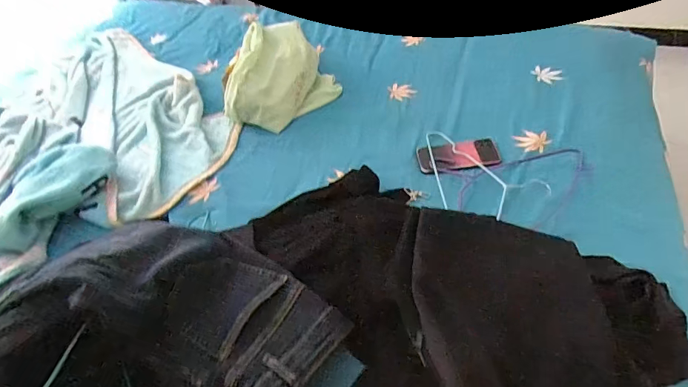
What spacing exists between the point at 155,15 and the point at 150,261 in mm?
1148

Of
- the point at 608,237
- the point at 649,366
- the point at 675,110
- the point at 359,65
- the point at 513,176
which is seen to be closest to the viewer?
the point at 649,366

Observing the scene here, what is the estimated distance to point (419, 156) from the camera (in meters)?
0.874

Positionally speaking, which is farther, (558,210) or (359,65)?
(359,65)

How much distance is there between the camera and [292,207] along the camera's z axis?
779 mm

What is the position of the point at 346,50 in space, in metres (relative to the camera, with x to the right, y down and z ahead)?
(0.008, -0.415, 1.216)

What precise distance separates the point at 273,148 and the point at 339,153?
0.153m

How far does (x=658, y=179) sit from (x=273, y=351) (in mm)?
758

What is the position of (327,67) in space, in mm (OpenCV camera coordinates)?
(-46, -348, 1152)

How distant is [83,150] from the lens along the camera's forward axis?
89.8cm

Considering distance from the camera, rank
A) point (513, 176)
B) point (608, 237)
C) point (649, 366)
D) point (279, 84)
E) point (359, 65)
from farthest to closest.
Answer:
1. point (359, 65)
2. point (279, 84)
3. point (513, 176)
4. point (608, 237)
5. point (649, 366)

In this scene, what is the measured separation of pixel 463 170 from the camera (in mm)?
824

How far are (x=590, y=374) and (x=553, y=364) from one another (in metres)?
0.044

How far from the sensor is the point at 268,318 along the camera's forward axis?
0.586 meters

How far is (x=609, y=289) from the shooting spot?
0.551m

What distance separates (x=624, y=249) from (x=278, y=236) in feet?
1.872

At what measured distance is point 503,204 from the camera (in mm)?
741

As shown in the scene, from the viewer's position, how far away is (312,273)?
65.3 cm

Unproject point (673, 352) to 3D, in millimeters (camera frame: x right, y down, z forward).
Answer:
(422, 203, 535)

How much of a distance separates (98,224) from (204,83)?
48.9 cm

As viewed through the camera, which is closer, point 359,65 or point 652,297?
point 652,297

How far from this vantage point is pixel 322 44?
124.1 centimetres

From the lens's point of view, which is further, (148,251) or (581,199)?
(581,199)
